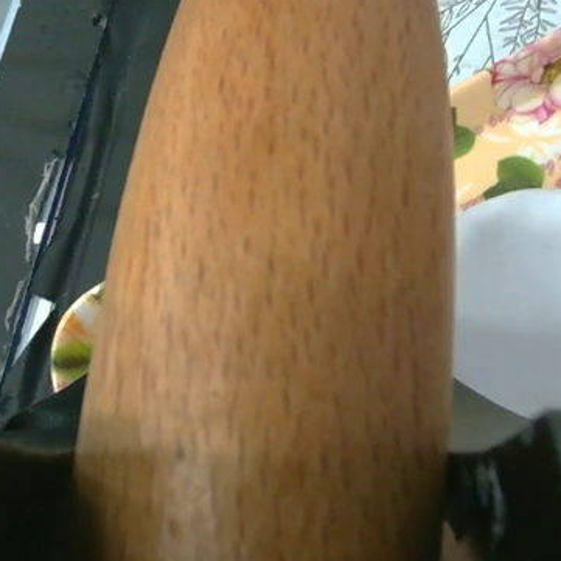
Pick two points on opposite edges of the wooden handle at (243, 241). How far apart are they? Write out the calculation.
Real size ≈ 3.2 cm
Endpoints: (114, 238), (453, 246)
Apparent size = √((453 − 114)² + (246 − 238)²) = 339 px
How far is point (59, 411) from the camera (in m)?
0.078
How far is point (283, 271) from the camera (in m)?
0.056
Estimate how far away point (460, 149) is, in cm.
23.0
